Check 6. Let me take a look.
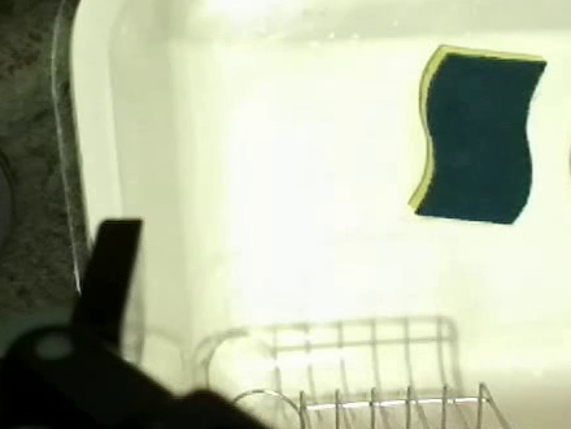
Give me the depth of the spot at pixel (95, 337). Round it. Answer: about 0.12 m
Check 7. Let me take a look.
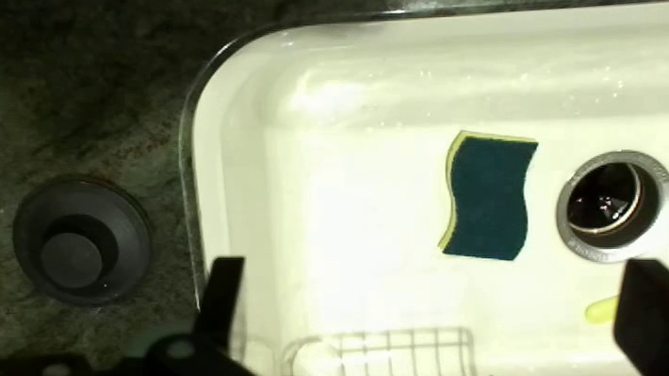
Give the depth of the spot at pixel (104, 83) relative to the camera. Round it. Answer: about 0.39 m
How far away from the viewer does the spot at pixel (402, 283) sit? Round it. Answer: about 0.68 m
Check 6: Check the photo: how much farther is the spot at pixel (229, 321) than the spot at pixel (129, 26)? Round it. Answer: about 0.22 m
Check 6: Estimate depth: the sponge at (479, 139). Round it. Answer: about 0.66 m
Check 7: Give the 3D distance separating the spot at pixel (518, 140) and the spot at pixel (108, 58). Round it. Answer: about 0.39 m
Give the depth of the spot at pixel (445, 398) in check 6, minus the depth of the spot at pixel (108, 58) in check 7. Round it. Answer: 0.35 m
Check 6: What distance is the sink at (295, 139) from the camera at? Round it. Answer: about 0.64 m
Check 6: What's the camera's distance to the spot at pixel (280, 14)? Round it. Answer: about 0.61 m
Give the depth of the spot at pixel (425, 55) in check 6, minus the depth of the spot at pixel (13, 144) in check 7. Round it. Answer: 0.23 m
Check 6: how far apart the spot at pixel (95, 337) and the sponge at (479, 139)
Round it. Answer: about 0.57 m
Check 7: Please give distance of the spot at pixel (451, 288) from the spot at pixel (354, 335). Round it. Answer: about 0.11 m
